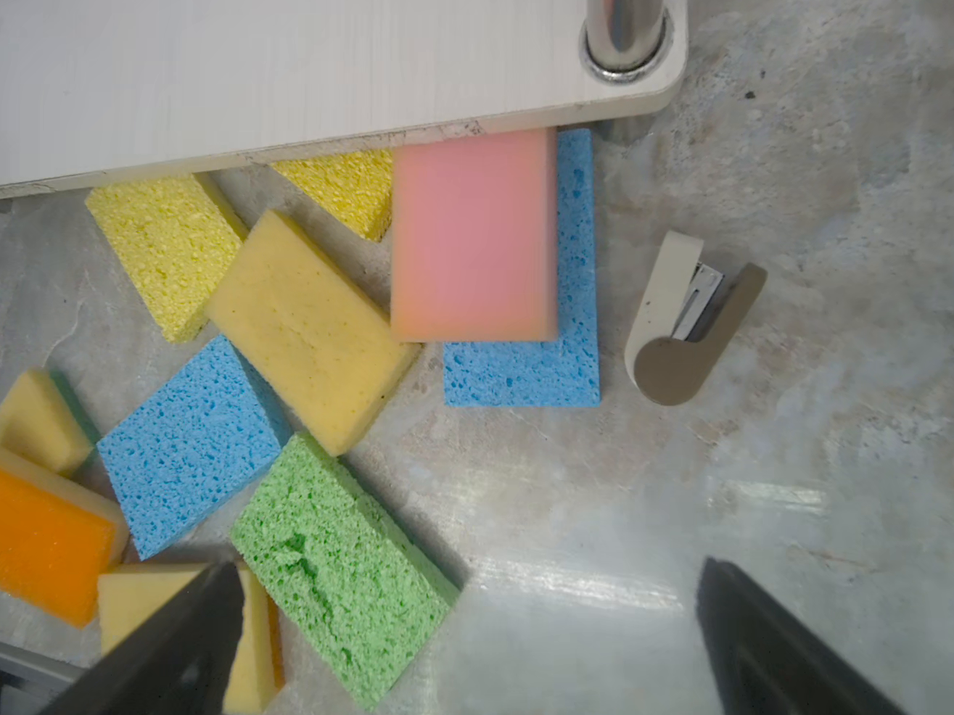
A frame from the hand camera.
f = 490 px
Measured along the approach axis, the fingertips are short of the green sponge at pixel (339,561) by eleven centimetres.
The small grey clip at pixel (685,320) is located fifteen centimetres from the end effector's fingertips.
